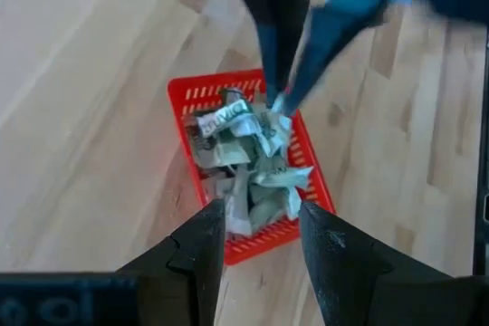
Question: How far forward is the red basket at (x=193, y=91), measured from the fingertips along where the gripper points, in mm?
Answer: 164 mm

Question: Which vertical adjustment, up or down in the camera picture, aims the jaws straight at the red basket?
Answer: up

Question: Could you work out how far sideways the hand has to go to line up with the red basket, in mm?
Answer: 52 mm left

